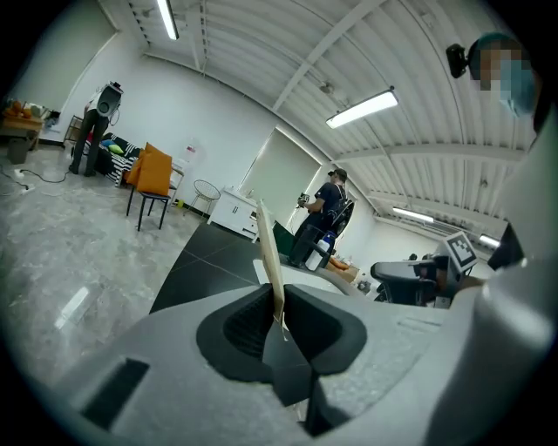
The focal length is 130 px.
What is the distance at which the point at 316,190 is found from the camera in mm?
3561

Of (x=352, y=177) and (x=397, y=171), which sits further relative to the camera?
(x=352, y=177)

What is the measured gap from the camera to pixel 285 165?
3.052 m

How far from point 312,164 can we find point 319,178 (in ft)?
1.422

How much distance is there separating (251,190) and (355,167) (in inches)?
112.83

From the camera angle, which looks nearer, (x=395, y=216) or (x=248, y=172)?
(x=248, y=172)

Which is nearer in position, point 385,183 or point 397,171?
point 397,171

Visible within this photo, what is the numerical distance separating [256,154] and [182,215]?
1.967 metres

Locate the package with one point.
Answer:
[268, 243]

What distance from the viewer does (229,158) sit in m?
2.529

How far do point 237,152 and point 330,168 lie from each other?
251.5cm

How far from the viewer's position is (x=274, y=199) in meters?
3.142

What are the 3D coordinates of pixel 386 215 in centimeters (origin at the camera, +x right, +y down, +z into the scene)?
(431.5, -17.0, 441.3)

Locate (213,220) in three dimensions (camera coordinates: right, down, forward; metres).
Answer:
(-1.184, 0.018, 2.229)

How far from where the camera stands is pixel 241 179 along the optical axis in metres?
2.734

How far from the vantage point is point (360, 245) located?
15.485ft

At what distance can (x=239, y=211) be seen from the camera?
7.789 ft

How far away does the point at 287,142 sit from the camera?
2930 millimetres
